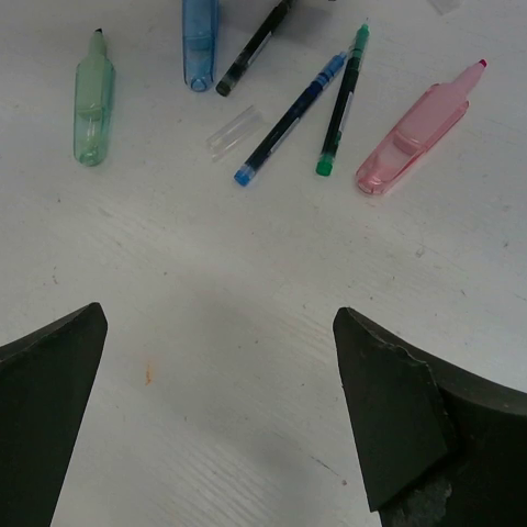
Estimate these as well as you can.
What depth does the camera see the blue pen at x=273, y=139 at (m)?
That's 0.277 meters.
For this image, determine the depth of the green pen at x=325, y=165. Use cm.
About 26.5 centimeters from the camera.
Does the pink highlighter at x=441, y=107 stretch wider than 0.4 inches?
yes
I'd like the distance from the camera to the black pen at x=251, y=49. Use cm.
Looks like 30.0 centimeters.
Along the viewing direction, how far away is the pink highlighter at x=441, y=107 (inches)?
It's 10.2 inches away.
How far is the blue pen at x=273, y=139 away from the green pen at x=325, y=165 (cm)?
The distance is about 3.8 centimeters.
